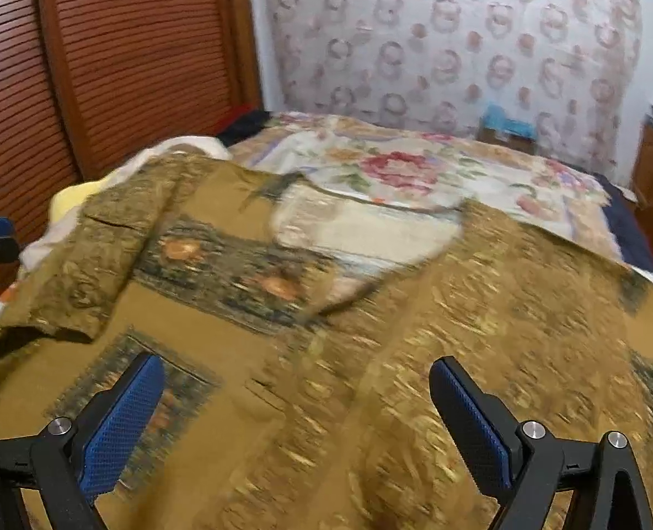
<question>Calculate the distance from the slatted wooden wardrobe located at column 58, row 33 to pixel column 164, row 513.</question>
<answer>97.3 centimeters</answer>
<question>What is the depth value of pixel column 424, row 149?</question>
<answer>116.7 centimeters</answer>
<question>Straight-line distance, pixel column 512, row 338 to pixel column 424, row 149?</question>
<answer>110.5 centimeters</answer>
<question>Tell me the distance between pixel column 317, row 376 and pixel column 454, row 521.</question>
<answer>11.1 centimeters</answer>
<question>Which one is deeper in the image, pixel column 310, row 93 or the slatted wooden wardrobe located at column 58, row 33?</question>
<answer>Pixel column 310, row 93</answer>
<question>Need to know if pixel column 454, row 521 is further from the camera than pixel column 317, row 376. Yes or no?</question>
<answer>No</answer>
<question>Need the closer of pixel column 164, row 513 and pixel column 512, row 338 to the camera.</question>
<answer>Pixel column 164, row 513</answer>
